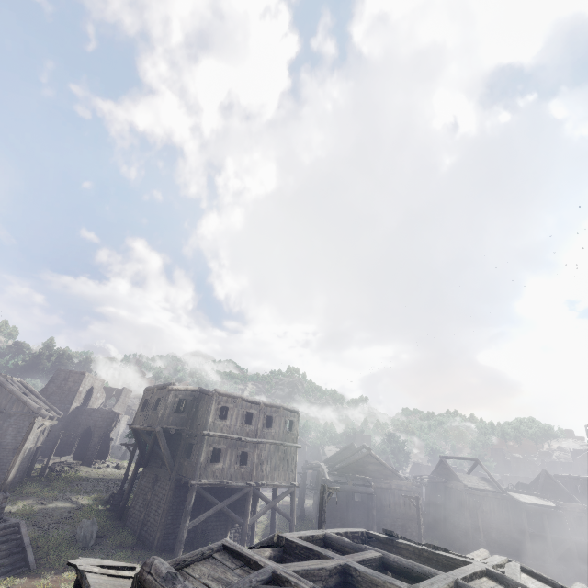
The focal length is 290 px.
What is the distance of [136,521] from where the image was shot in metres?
20.5

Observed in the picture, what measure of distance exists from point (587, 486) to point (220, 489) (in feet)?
161

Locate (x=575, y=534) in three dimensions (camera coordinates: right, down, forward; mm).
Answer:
(32296, 27555, 33719)

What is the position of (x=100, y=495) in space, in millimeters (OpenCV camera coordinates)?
(-17967, 18735, 27312)

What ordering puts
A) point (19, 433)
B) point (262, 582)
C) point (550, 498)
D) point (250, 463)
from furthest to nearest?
point (550, 498), point (19, 433), point (250, 463), point (262, 582)

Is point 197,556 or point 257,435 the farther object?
point 257,435

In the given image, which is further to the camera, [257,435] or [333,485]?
[333,485]

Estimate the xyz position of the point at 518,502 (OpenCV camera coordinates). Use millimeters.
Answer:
(25644, 23756, 33562)

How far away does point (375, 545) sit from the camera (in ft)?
39.1

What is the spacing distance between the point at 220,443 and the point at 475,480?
114 ft

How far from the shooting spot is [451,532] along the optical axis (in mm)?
35656

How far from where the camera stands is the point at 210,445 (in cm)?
1994

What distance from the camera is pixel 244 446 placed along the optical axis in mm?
21906

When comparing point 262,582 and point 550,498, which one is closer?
point 262,582

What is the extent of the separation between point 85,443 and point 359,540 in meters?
45.7

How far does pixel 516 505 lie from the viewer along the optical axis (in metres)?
34.6

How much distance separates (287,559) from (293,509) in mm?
16272

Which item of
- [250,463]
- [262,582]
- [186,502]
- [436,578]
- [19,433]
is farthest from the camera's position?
[19,433]

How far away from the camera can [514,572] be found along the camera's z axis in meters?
9.45

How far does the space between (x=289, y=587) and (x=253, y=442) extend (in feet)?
56.2

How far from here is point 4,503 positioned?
14633mm

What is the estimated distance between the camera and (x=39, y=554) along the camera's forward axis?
15.2 meters

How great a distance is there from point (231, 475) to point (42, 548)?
10.5 metres
